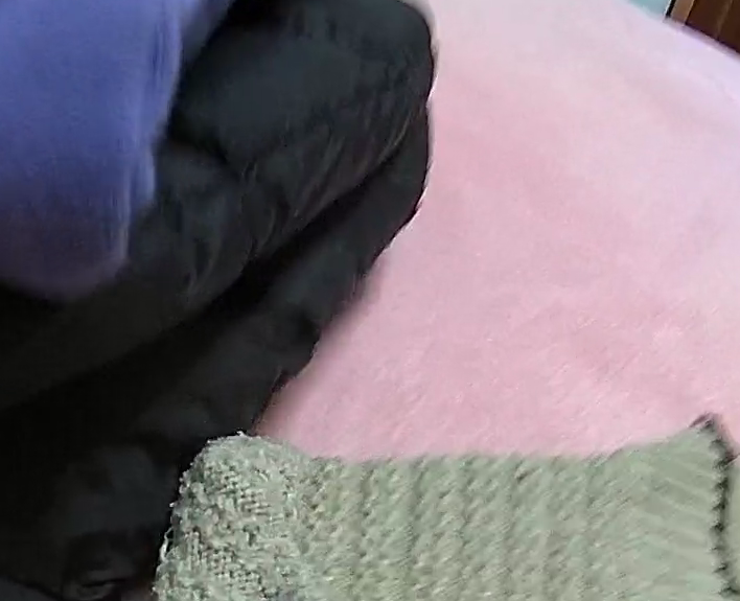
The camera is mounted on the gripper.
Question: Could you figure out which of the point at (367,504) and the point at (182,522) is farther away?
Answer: The point at (367,504) sits farther back.

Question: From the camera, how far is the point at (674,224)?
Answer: Roughly 337 mm from the viewpoint.

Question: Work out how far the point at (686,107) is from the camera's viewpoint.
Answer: Roughly 565 mm.

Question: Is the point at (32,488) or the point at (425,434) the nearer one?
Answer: It looks like the point at (32,488) is nearer.

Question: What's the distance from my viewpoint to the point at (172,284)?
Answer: The depth is 90 mm.

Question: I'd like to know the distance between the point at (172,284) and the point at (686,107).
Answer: It's about 622 mm.

